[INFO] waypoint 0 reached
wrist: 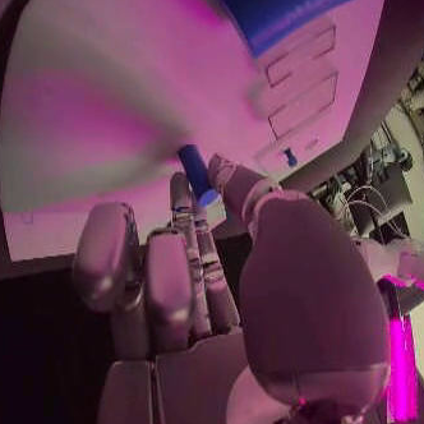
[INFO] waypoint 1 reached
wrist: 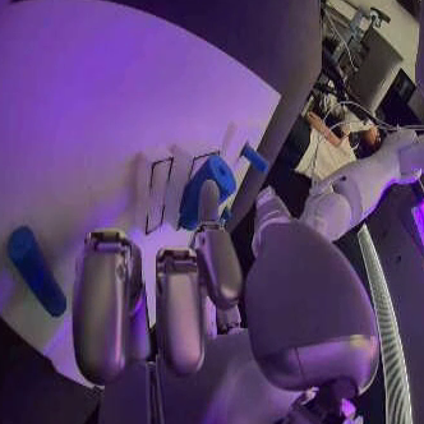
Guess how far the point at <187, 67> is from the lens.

about 0.102 m

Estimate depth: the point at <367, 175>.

about 0.283 m

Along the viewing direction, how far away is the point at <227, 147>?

about 0.218 m

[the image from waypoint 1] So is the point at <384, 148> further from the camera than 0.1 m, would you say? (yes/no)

yes

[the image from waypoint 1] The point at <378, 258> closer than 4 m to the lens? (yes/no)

yes

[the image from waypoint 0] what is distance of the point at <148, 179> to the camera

about 0.157 m

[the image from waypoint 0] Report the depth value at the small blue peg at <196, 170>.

about 0.130 m

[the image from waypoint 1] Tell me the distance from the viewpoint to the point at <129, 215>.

about 0.129 m

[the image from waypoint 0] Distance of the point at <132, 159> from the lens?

about 0.127 m

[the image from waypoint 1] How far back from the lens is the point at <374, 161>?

about 0.289 m

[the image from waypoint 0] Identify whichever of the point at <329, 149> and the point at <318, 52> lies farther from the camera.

the point at <329, 149>

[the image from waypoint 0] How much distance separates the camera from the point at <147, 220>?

about 0.214 m

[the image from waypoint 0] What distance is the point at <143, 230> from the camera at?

about 0.231 m

